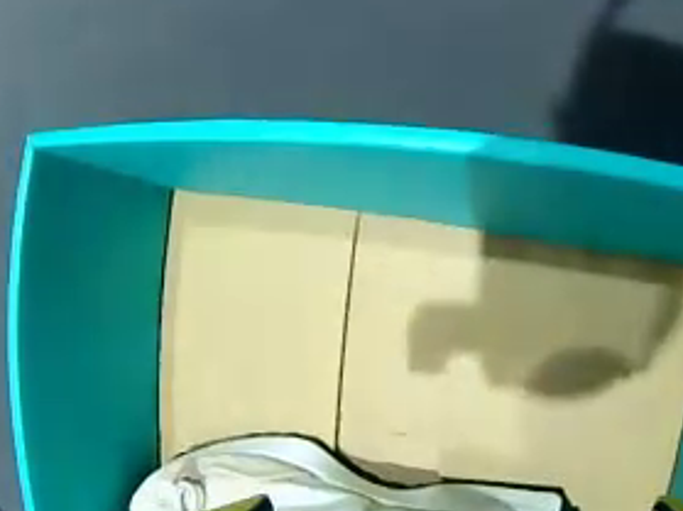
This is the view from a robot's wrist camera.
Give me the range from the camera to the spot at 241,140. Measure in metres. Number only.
0.193
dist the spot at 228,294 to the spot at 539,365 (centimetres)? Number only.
20.5
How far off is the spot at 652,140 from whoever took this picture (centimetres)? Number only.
26.4
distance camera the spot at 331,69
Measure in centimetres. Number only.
33.3
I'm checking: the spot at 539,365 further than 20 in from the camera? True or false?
false
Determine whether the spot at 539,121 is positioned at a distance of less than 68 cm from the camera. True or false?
true
